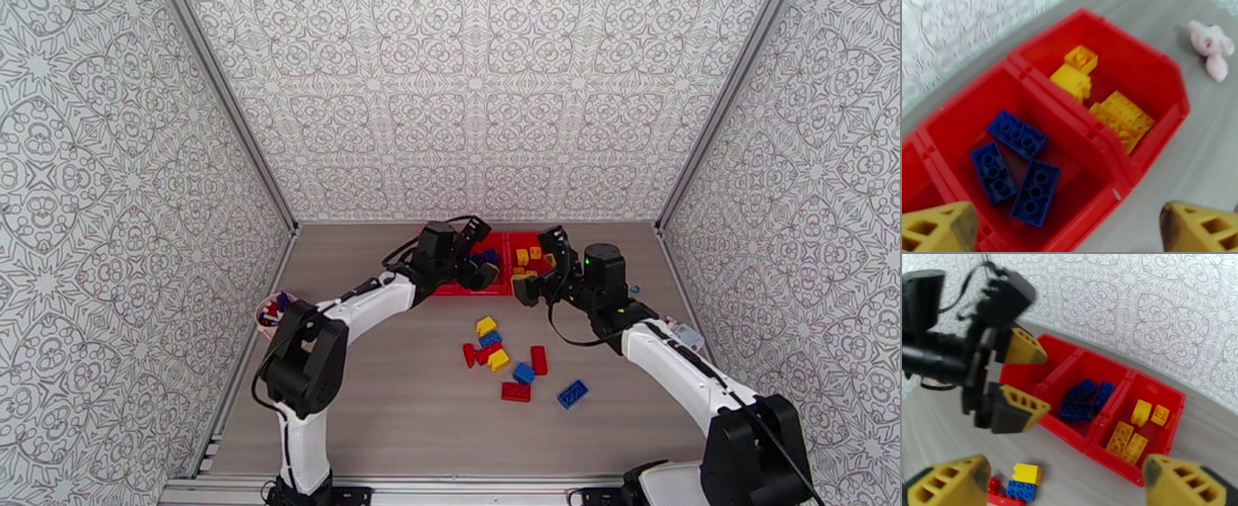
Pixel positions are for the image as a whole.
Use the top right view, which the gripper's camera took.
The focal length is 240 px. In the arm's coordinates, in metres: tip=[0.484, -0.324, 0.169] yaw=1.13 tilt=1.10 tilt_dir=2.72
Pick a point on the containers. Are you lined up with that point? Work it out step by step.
Containers: pixel (1132, 59)
Spot straight below the gripper: (1069, 235)
Offset right in the image: about 0.075 m
Offset up in the image: about 0.185 m
Image right, in the arm's axes = (cos(yaw), sin(yaw)) = (cos(1.13), sin(1.13)) = (0.427, 0.904)
Image up, in the arm's axes = (-sin(yaw), cos(yaw)) = (-0.904, 0.427)
Move = offset right * image right + offset up * image up = 0.075 * (0.427, 0.904) + 0.185 * (-0.904, 0.427) = (-0.135, 0.147) m
New position = tip + move = (0.484, -0.324) + (-0.135, 0.147) = (0.349, -0.177) m
Distance to move = sqrt((-0.135)^2 + 0.147^2) = 0.200 m
Lined up (within 0.02 m)? 0.200 >= 0.02, so no
